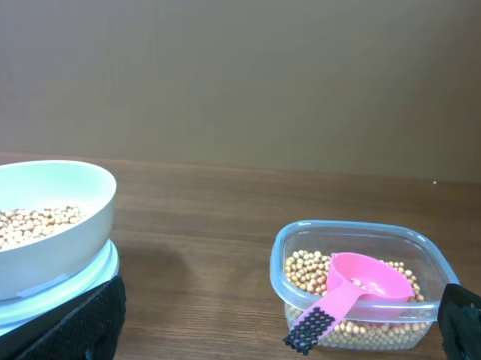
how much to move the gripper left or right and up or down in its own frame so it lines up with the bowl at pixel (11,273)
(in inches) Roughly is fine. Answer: left by 8 in, down by 4 in
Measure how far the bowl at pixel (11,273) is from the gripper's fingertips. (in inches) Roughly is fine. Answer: about 10 in
